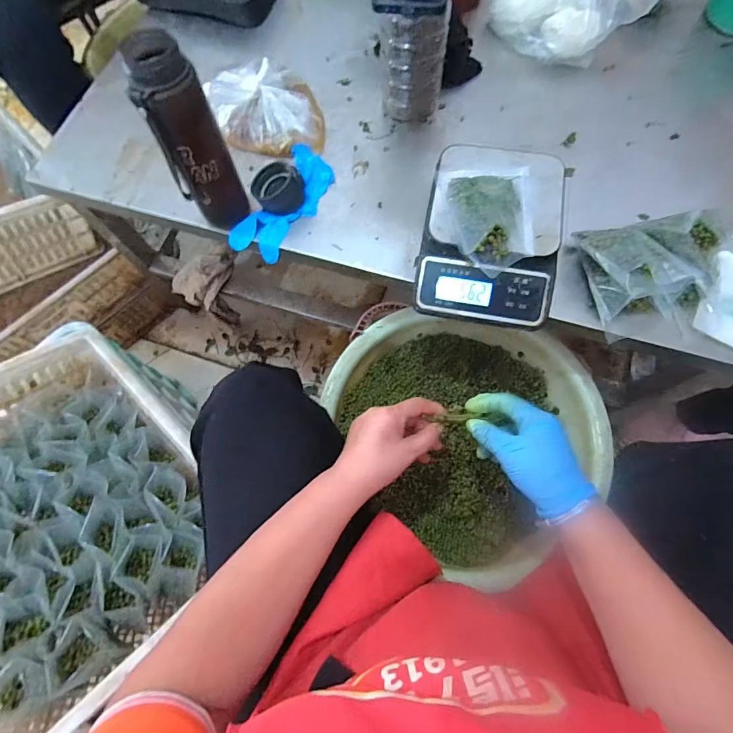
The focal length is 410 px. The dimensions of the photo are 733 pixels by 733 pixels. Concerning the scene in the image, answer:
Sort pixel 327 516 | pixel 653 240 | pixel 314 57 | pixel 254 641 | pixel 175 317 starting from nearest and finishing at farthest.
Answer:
pixel 254 641, pixel 327 516, pixel 653 240, pixel 314 57, pixel 175 317

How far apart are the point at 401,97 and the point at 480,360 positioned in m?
0.392

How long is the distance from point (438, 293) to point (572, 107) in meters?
0.370

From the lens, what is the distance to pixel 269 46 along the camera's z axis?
0.669 meters

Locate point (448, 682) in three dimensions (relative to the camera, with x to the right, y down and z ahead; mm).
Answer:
(56, 216, 278)

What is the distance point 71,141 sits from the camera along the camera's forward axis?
0.594m

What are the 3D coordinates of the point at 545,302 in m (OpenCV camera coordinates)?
(0.198, -0.071, 0.452)

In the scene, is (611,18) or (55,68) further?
(55,68)

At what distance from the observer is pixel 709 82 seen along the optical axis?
1.889 feet

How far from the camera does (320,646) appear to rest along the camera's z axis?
1.180ft

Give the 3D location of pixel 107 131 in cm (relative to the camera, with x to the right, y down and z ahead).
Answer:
(-37.6, -34.0, 59.0)

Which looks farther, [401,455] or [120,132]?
[120,132]

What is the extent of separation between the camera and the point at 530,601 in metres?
0.422

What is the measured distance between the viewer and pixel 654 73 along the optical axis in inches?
23.35

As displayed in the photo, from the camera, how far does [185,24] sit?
672 mm

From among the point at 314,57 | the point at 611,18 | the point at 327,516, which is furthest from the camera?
the point at 314,57

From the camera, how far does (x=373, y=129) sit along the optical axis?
0.578 m

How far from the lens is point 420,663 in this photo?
29.6 centimetres

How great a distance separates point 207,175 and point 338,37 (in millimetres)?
402

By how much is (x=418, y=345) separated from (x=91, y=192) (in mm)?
508

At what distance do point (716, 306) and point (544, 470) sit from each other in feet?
0.967

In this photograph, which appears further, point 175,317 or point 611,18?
point 175,317

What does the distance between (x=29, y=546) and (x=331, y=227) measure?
0.542 metres
